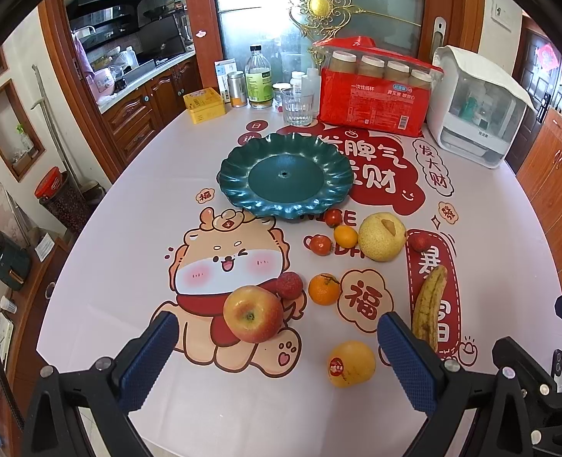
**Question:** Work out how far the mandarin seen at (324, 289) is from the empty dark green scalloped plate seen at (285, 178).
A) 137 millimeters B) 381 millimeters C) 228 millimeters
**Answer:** C) 228 millimeters

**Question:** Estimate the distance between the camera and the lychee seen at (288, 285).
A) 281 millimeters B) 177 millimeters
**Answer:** A) 281 millimeters

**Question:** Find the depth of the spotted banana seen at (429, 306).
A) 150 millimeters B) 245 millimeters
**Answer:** B) 245 millimeters

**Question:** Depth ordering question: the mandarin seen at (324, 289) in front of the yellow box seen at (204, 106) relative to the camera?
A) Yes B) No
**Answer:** A) Yes

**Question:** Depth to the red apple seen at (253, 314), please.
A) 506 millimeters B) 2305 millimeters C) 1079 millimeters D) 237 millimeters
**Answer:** D) 237 millimeters

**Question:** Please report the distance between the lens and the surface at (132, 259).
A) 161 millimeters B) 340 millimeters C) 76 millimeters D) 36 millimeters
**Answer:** B) 340 millimeters

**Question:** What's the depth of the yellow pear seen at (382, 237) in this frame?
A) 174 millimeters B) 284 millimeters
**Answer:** B) 284 millimeters

